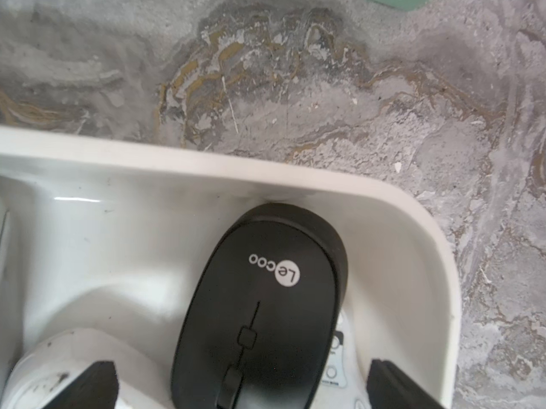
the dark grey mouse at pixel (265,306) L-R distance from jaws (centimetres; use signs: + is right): 0.7
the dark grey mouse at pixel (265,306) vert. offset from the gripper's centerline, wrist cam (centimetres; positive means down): -0.8
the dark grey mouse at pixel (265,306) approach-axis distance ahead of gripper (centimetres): 2.2
